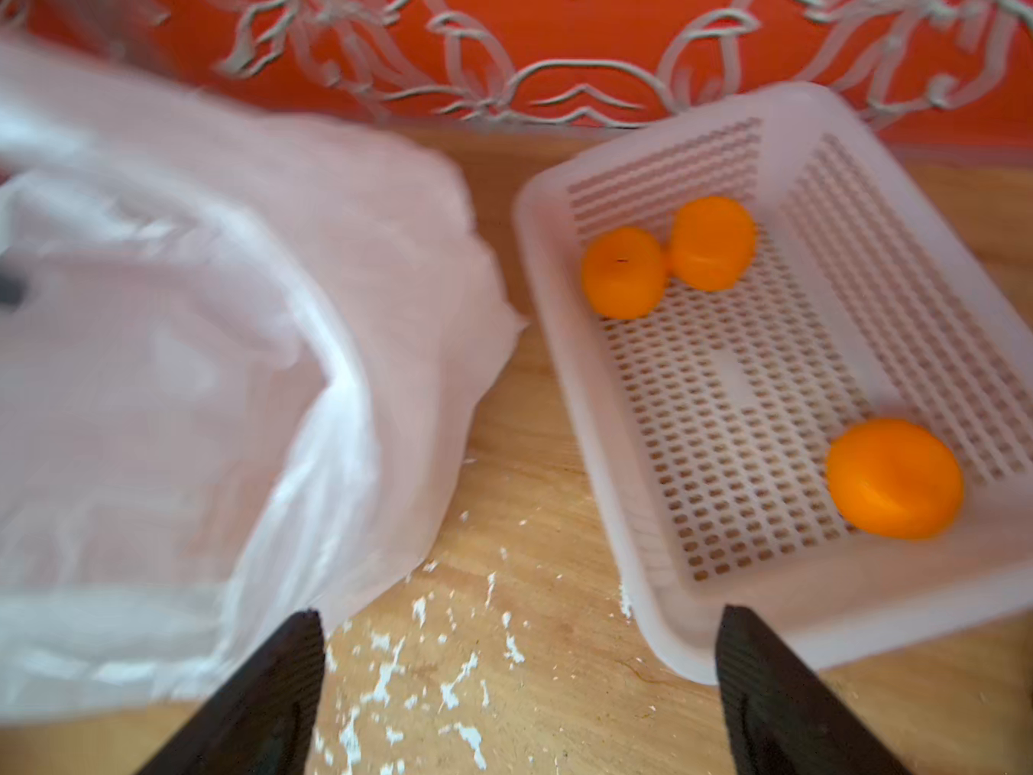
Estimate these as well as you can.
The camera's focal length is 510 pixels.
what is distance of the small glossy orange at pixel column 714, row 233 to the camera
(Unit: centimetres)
41.6
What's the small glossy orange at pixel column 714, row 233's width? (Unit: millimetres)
66
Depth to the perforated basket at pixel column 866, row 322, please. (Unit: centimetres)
40.0
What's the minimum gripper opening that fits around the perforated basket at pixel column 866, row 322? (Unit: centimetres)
26.9
